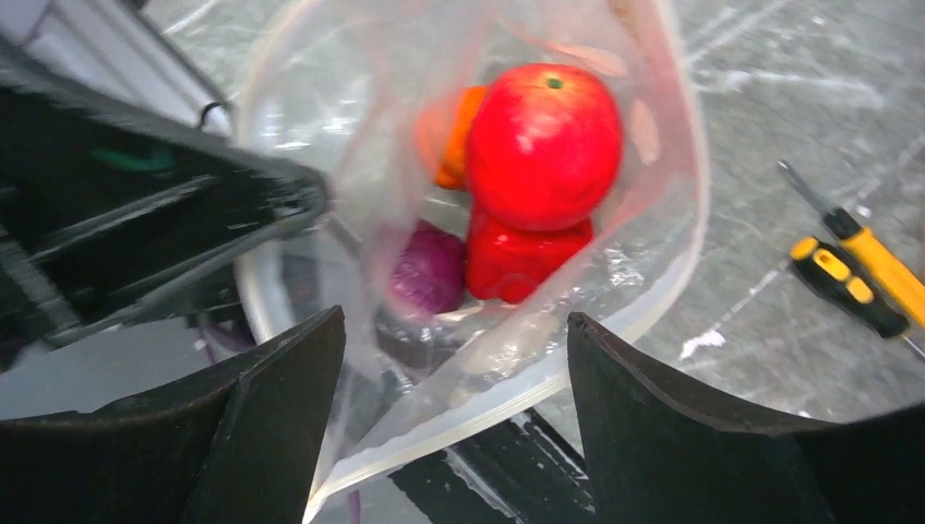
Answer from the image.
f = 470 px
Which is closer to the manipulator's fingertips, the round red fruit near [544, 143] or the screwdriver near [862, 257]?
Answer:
The round red fruit
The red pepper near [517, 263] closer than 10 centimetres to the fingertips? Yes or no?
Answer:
No
